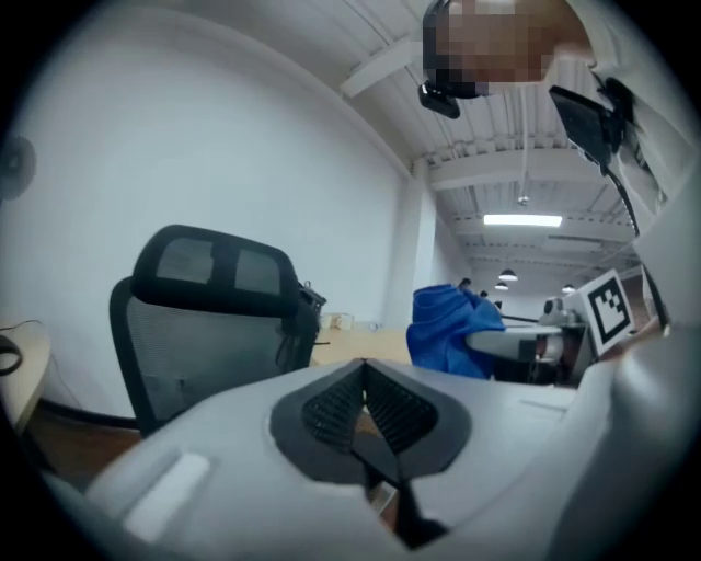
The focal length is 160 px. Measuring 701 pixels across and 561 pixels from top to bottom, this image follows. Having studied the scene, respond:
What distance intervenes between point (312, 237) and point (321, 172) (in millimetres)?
454

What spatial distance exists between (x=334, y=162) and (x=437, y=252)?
2099 mm

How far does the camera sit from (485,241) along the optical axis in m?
3.353

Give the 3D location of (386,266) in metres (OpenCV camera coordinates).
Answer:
(0.320, -0.123, 1.548)

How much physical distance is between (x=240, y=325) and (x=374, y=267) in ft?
4.015

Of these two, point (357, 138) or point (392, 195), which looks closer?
point (357, 138)

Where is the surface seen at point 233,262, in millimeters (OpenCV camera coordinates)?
(-233, -34, 283)

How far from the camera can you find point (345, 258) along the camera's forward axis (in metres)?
1.198

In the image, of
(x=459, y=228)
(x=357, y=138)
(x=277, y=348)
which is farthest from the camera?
(x=459, y=228)

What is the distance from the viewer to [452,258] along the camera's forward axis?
310.1cm

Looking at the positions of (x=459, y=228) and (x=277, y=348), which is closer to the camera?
(x=277, y=348)

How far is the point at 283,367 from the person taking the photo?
33.9 centimetres

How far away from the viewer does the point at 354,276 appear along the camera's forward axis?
50.07 inches

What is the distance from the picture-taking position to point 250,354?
30.3 centimetres

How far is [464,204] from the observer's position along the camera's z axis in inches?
91.34

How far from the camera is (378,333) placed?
3.705 feet

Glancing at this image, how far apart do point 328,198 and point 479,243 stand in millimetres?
4259

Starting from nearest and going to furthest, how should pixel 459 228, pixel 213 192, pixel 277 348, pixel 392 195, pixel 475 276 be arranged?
pixel 277 348 → pixel 213 192 → pixel 392 195 → pixel 459 228 → pixel 475 276

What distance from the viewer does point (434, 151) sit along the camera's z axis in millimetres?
1537

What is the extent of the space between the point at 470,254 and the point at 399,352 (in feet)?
14.331

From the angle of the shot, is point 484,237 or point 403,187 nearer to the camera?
point 403,187

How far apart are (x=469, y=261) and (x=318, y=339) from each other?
508.9cm

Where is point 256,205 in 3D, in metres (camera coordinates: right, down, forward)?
(-0.497, -0.387, 0.746)
